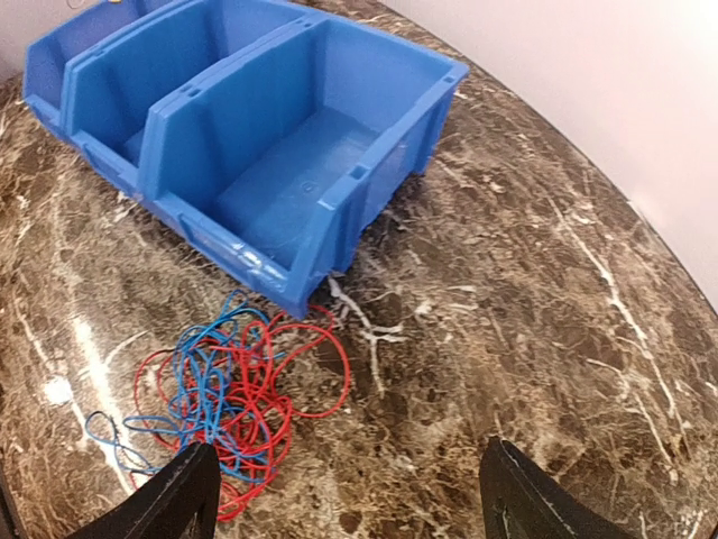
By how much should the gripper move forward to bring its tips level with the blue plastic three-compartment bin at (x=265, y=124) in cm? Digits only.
29.4
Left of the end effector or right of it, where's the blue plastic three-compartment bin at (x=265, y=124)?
left
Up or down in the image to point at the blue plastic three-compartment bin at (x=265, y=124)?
up
